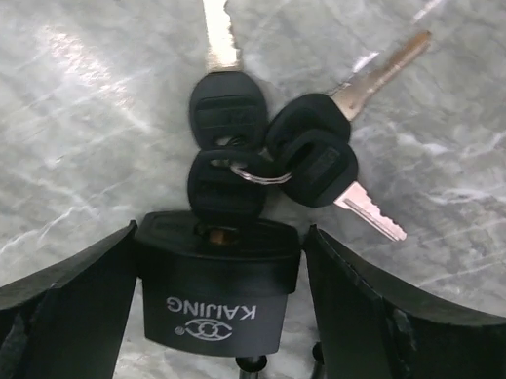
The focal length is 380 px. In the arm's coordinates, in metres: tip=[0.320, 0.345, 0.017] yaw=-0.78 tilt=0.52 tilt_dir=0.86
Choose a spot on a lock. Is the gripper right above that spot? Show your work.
Lock: at (218, 284)
Where the gripper would land: (221, 235)
Offset right in the picture ≈ 0.001 m
Offset up in the picture ≈ -0.006 m
Picture right, in the arm's axes = (cos(yaw), sin(yaw)) = (cos(-0.78), sin(-0.78)) = (0.711, -0.703)
Picture up, in the arm's axes = (-sin(yaw), cos(yaw)) = (0.703, 0.711)
Move = offset right × picture right + offset up × picture up = 0.001 × (0.711, -0.703) + (-0.006) × (0.703, 0.711) = (-0.004, -0.005) m
New position = tip + move = (0.320, 0.345) + (-0.004, -0.005) = (0.316, 0.340) m
Length of the move = √((-0.004)² + (-0.005)²) = 0.006 m
Lined up (within 0.02 m)? 0.006 < 0.02, so yes
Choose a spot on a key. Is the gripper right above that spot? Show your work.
Key: at (330, 112)
Where the gripper would land: (221, 235)
Offset right in the picture ≈ 0.038 m
Offset up in the picture ≈ 0.049 m
Picture right, in the arm's axes = (cos(yaw), sin(yaw)) = (cos(-0.78), sin(-0.78)) = (0.711, -0.703)
Picture up, in the arm's axes = (-sin(yaw), cos(yaw)) = (0.703, 0.711)
Move = offset right × picture right + offset up × picture up = 0.038 × (0.711, -0.703) + 0.049 × (0.703, 0.711) = (0.061, 0.008) m
New position = tip + move = (0.320, 0.345) + (0.061, 0.008) = (0.381, 0.353) m
Length of the move = √(0.061² + 0.008²) = 0.062 m
Lined up (within 0.02 m)? 0.062 ≥ 0.02, so no
